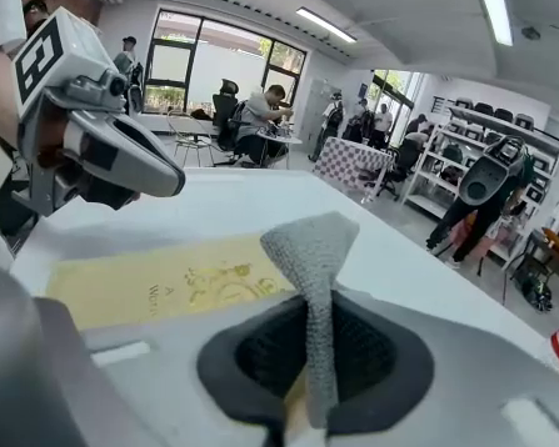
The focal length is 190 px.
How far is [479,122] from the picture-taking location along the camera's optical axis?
171.5 centimetres

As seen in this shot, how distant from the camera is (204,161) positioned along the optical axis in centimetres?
261.6

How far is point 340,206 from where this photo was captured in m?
0.438

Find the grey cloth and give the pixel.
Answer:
[309,241]

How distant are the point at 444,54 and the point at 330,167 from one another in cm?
312.4

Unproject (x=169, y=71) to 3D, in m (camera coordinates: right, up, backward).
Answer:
(-2.559, 3.097, -3.137)

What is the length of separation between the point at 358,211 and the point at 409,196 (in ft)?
10.933

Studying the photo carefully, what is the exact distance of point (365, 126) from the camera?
4.314 metres

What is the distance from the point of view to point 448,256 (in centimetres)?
159.5

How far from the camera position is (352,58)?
3805 mm

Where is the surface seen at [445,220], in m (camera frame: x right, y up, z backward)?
(1.544, -0.020, -1.352)

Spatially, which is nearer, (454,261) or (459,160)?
(454,261)

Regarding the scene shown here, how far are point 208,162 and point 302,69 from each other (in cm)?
380.0

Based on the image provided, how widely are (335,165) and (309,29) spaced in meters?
3.707

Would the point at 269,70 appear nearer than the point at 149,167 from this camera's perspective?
No

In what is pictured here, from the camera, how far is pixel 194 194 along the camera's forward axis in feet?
1.171

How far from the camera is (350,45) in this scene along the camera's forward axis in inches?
122.74
